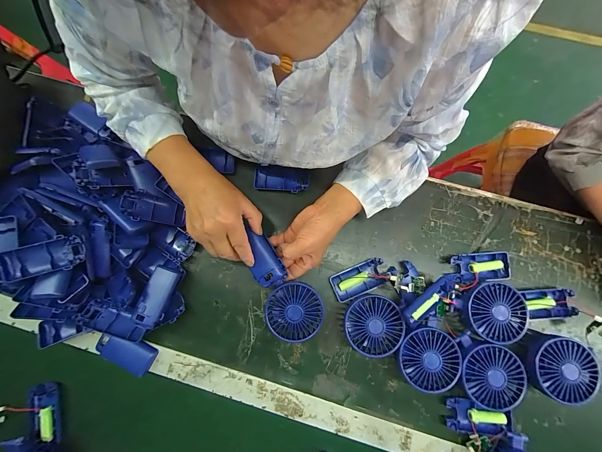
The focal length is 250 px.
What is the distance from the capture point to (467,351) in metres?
0.37

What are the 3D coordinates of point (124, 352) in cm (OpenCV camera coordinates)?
(-26.8, 19.1, 38.4)

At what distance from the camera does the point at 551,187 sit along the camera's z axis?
557mm

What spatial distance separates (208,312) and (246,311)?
6.2cm

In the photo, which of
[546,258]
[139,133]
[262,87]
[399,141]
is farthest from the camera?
[546,258]

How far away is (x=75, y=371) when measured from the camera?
0.44 meters

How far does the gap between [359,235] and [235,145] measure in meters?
0.25

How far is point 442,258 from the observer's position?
0.43m

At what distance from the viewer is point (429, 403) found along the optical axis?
0.39 metres

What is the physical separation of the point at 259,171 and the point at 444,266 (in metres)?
0.36

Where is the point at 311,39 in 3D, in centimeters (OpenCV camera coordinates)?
(1.0, -16.7, 22.6)

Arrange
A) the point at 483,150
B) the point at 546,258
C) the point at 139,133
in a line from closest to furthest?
the point at 139,133 → the point at 546,258 → the point at 483,150

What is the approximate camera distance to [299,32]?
221mm

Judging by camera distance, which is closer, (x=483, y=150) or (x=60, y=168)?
(x=60, y=168)

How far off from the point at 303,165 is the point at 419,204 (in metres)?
0.23

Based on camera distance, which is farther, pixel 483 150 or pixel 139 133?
pixel 483 150

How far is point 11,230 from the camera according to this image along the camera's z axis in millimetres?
356

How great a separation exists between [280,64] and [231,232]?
19.4cm

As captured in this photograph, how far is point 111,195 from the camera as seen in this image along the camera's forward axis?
399 millimetres

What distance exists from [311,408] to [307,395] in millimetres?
19

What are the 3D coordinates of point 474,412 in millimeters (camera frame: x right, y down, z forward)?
(258, 276, 375)

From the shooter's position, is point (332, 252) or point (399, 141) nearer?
point (399, 141)

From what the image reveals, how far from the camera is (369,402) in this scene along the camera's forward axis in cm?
39.2
